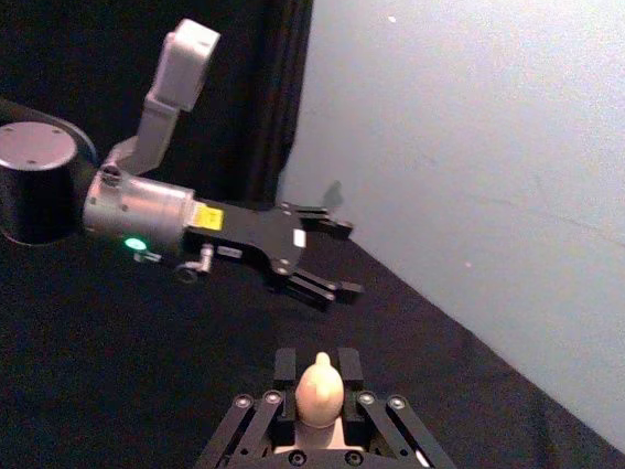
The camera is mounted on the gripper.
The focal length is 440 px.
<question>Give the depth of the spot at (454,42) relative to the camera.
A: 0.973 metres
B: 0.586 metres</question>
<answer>B</answer>
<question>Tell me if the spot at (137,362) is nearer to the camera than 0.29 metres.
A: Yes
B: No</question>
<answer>B</answer>
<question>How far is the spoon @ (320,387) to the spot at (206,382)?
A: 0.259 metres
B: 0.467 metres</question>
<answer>A</answer>
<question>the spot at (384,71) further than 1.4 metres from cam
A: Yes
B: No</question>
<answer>B</answer>
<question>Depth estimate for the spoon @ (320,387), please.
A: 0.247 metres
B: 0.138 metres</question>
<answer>B</answer>
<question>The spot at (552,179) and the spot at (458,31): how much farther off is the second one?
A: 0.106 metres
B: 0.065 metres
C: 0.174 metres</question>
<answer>A</answer>
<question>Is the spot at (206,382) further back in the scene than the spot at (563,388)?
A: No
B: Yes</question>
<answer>A</answer>
